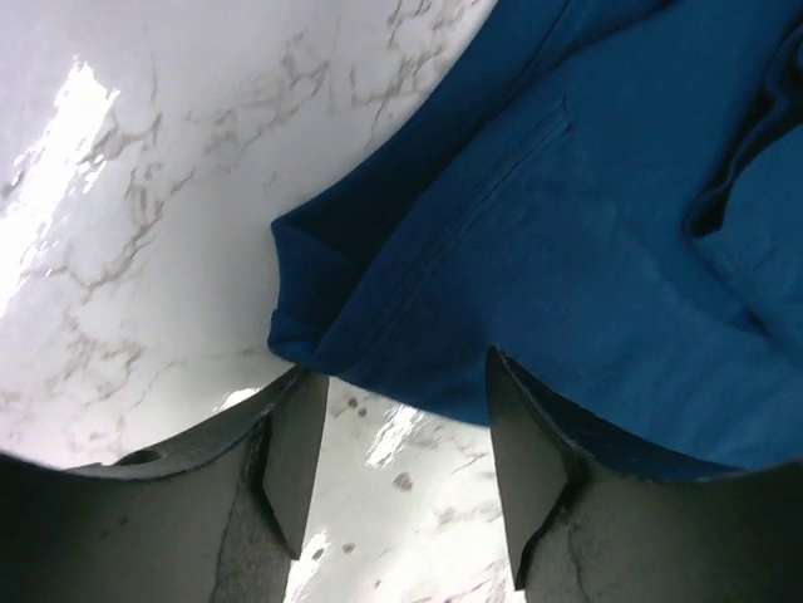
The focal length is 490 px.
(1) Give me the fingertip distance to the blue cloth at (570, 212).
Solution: approx. 72mm
